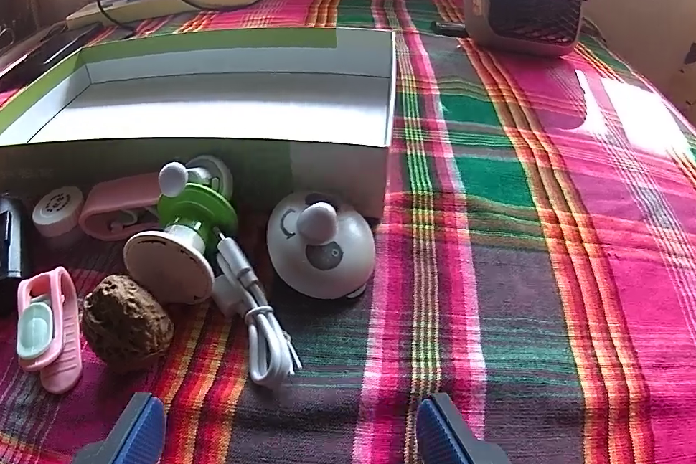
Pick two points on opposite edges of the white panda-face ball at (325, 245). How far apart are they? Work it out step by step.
Real size ≈ 3.8 cm
Edges: (267, 245), (374, 245)
Size in pixels = 374 - 267 = 107 px
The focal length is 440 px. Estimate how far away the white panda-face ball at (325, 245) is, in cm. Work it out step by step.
Depth = focal length * real size / size in pixels = 440 * 3.8 / 107 = 15.6 cm
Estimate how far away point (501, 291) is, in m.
0.154
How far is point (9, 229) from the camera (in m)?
0.169
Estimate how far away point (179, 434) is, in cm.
12.8
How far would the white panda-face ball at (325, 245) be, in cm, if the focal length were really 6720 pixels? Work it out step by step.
Depth = focal length * real size / size in pixels = 6720 * 3.8 / 107 = 238.7 cm
